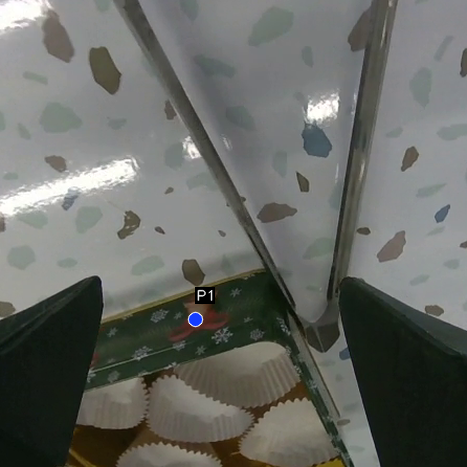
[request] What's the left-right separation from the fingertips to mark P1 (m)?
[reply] 0.014 m left
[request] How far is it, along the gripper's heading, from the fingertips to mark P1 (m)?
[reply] Approximately 0.029 m
